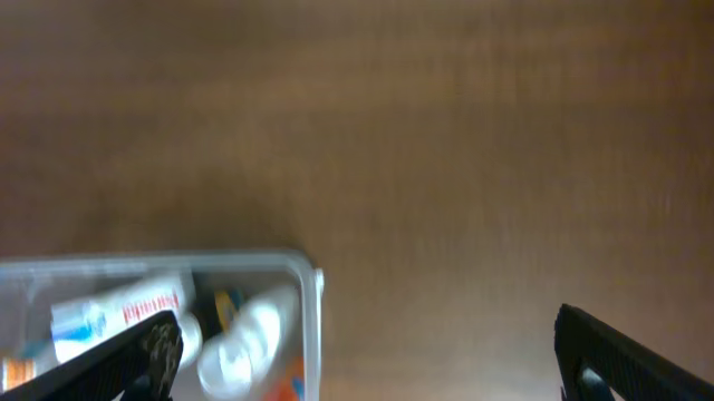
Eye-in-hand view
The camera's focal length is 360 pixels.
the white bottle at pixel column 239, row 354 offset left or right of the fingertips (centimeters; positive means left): +6.8
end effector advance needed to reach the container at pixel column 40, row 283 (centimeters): 21.6
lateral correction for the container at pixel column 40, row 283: left
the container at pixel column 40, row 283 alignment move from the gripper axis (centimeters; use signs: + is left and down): +31.3, +15.4
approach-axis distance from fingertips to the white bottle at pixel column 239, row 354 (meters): 0.082
